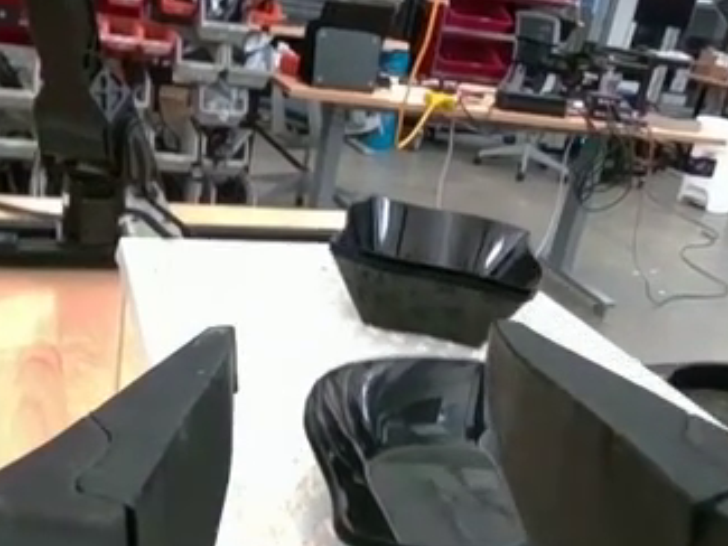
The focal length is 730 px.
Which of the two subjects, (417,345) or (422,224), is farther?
(422,224)

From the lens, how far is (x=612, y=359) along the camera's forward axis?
33.1 centimetres

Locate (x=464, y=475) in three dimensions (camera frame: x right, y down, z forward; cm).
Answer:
(2.5, 5.2, 19.5)

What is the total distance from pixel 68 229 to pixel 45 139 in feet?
0.284

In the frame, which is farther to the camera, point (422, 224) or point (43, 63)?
point (43, 63)

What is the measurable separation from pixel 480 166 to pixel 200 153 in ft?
8.530

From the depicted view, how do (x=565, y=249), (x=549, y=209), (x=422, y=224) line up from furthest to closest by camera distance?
(x=549, y=209) > (x=565, y=249) > (x=422, y=224)

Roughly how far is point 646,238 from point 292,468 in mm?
3884

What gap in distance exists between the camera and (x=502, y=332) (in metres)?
0.106

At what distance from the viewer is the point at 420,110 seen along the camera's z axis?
2.295 metres

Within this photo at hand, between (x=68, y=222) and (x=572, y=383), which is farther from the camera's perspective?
(x=68, y=222)

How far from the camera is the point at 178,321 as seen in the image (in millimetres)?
292

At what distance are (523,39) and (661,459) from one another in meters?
4.695

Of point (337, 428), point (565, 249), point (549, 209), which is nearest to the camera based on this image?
point (337, 428)

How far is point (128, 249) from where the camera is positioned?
0.347 m

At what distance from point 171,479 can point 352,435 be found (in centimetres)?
13.6

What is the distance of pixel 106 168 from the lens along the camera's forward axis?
0.603 meters

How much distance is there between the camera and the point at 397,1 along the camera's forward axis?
2427 millimetres

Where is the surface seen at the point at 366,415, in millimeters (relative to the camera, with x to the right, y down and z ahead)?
(0, 40, 209)

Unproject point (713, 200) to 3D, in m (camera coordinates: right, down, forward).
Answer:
(2.031, -0.435, 4.466)

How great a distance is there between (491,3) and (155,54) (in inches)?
123.68

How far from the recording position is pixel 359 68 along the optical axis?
2273 millimetres

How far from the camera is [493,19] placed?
465.9 centimetres
